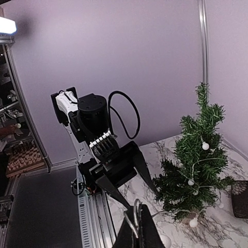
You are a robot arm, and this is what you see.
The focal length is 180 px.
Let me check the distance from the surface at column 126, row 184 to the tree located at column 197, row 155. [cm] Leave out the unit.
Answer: 49
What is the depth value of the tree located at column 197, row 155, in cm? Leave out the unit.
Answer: 37
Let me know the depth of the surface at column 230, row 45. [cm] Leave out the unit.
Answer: 71
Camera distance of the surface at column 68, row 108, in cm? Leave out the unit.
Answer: 48
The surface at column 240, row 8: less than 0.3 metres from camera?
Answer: no
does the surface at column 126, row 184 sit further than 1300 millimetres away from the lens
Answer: no
